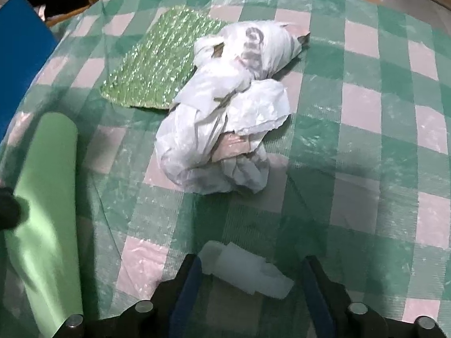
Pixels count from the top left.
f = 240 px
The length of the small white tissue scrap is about 0.054 metres.
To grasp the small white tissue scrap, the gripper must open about 0.021 metres.
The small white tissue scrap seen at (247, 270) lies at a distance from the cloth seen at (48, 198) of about 0.129 metres.
